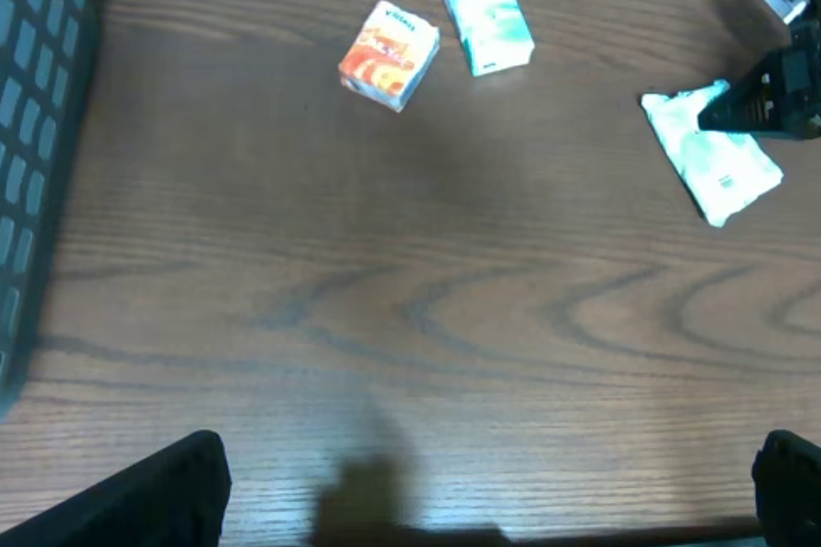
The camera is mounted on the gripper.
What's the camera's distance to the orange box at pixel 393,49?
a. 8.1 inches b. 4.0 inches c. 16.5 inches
c
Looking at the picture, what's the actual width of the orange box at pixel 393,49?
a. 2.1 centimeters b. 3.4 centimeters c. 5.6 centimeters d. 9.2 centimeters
c
